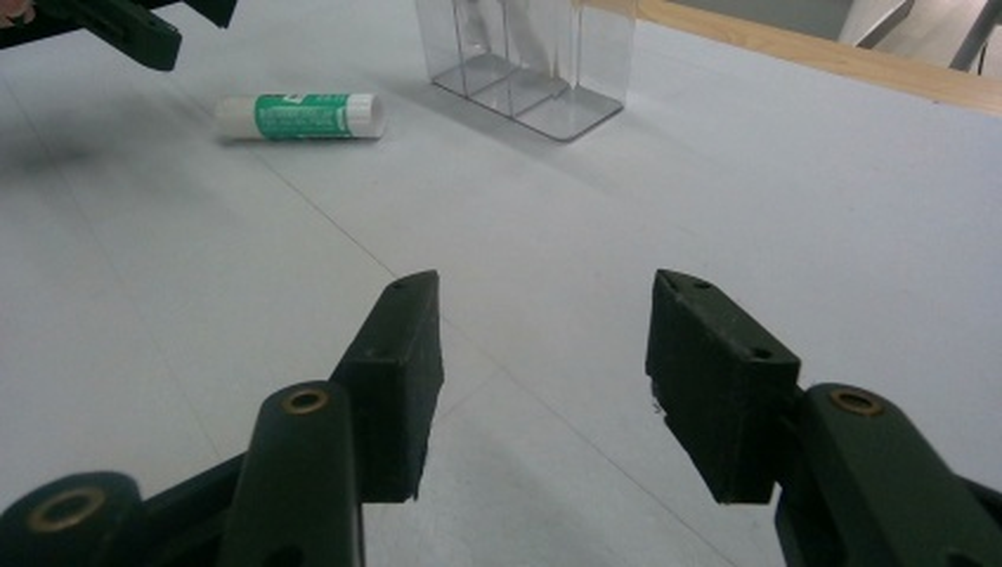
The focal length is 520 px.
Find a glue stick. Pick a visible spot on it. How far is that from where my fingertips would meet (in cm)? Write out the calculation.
Where the fingertips would meet: at (540, 312), depth ≈ 11.2 cm
Glue stick: at (270, 116), depth ≈ 29.6 cm
Ahead = object depth - fingertip depth = 29.6 - 11.2 = 18.4 cm
Right of the fingertips ≈ -14.1 cm
Down from the fingertips ≈ -10.2 cm
Straight-line distance = sqrt(ahead^2 + right^2 + down^2) = sqrt(18.4^2 + (-14.1)^2 + (-10.2)^2) = 25.3 cm
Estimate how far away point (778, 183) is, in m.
0.253
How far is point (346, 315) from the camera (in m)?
0.213
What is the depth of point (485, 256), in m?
0.231
